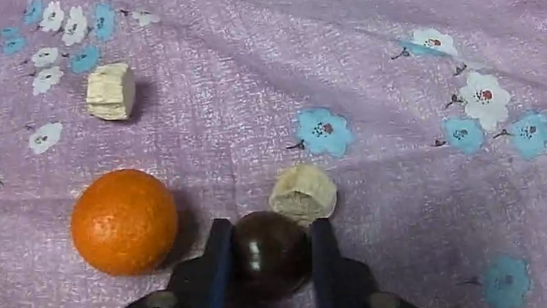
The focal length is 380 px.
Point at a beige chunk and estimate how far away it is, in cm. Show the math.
Location: (302, 194)
Endpoints: (275, 179), (335, 207)
Size in the image = sqrt((335 - 275)^2 + (207 - 179)^2) = 66 px
Real size: about 2.1 cm
Distance from the camera = focal length * real size / size in the image = 380 * 2.1 / 66 = 12.1 cm
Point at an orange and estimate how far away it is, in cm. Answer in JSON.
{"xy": [125, 221], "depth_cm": 9.8}
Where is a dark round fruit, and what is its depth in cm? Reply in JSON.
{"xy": [271, 254], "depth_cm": 10.4}
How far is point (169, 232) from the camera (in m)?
0.106
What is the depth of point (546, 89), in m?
0.131
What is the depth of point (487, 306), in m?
0.102
